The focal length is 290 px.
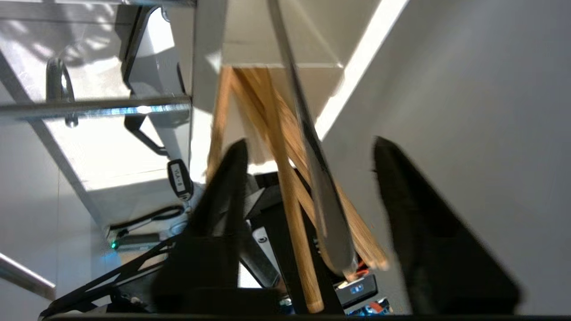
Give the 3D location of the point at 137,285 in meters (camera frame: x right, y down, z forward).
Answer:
(-0.200, 0.163, 0.387)

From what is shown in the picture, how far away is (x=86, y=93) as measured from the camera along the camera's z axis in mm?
759

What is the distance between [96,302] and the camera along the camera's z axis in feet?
1.27

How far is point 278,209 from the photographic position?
0.38 m

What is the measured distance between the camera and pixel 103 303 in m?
0.39

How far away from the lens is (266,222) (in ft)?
1.22

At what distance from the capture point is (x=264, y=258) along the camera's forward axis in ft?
1.27

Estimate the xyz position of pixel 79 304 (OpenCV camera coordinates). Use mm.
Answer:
(-277, 188, 384)

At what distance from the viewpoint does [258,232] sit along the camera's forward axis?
36.8 centimetres

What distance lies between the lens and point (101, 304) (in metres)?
0.39
